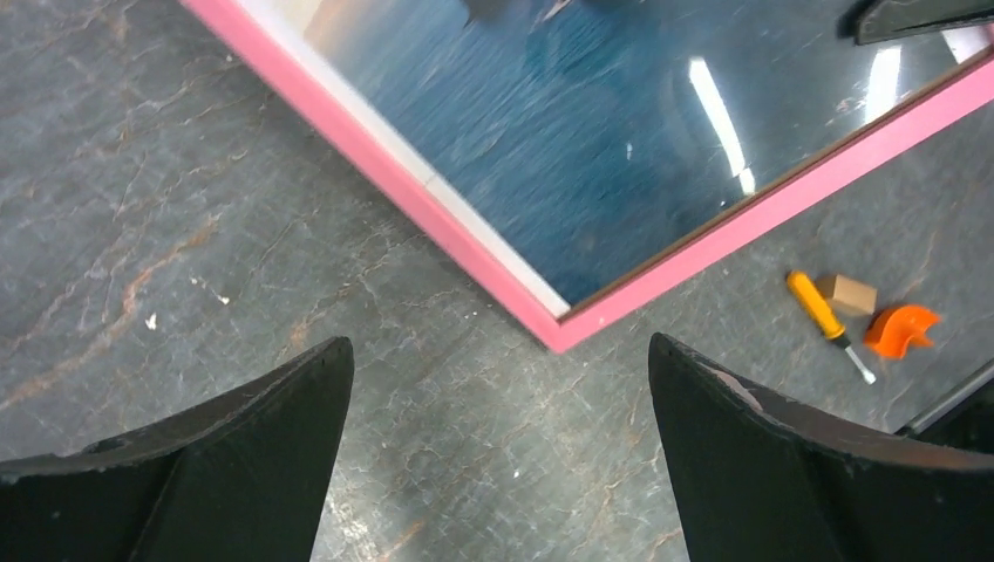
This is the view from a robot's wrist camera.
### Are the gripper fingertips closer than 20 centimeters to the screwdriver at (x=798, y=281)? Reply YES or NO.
NO

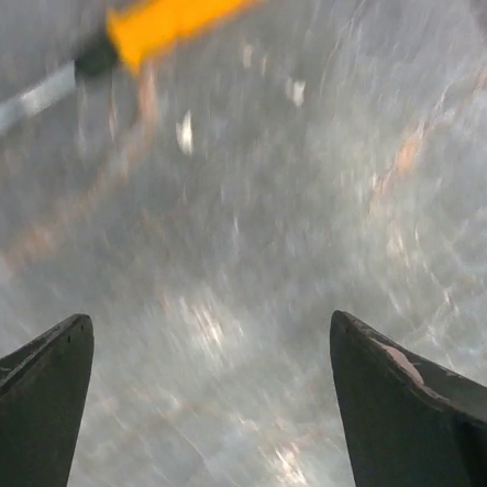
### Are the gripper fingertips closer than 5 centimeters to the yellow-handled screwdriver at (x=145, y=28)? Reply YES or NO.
NO

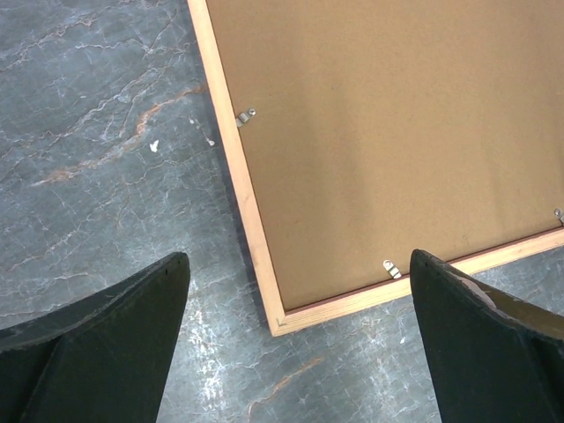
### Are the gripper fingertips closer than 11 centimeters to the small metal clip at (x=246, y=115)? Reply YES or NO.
NO

